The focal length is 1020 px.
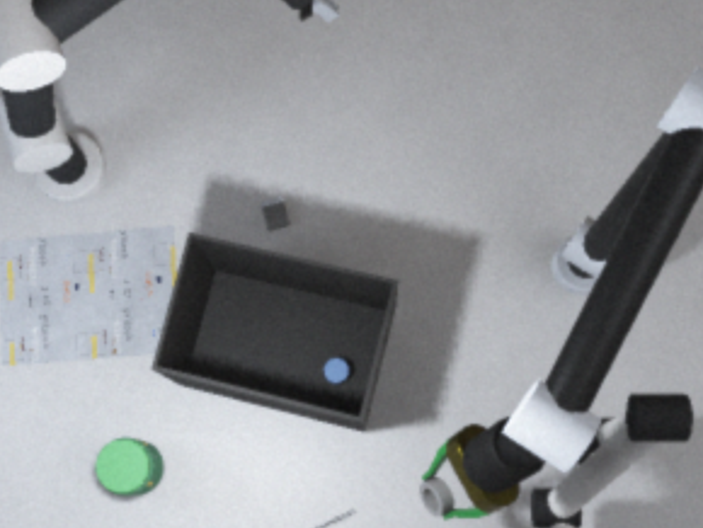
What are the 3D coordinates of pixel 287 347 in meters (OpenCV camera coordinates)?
(-0.102, 0.132, 1.596)

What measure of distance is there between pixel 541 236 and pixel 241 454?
22.85 inches

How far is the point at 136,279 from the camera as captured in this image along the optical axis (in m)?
1.629

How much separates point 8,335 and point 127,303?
8.02 inches

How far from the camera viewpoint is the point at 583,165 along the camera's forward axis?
165.2 cm

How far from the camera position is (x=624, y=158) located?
1653 millimetres

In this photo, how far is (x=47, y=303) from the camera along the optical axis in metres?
1.624

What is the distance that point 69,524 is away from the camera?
1.543 meters

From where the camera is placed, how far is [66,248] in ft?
5.393

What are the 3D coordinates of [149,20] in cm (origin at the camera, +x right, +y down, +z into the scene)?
(-34.3, -41.0, 172.9)

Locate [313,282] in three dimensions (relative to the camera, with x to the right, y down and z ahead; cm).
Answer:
(-5.7, 2.7, 152.0)

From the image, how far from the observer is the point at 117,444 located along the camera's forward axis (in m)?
1.467

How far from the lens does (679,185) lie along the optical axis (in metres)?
1.060

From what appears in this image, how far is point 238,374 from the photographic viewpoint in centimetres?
158.8
